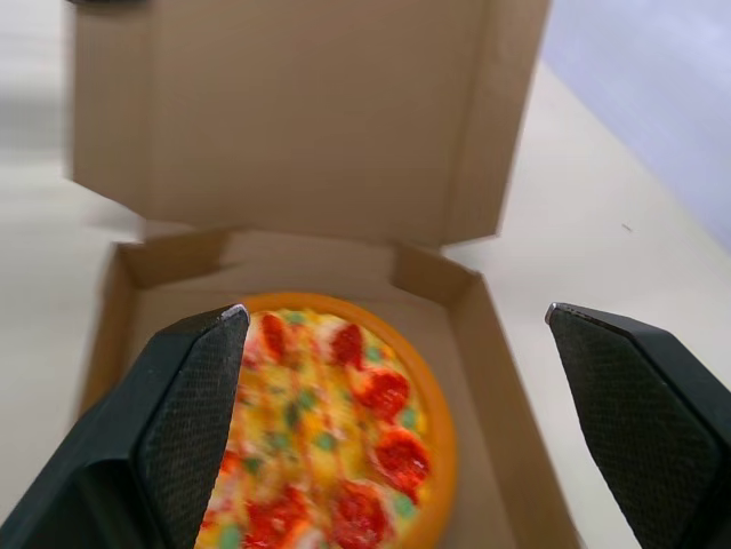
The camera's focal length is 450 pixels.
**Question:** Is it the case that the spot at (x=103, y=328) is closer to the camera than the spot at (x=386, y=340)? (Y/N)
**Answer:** Y.

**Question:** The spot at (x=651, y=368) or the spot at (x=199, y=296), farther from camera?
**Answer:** My answer is the spot at (x=199, y=296).

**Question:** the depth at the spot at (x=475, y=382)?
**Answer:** Somewhere near 28.8 cm.

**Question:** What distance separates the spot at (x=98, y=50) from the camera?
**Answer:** Estimated at 23.9 cm.

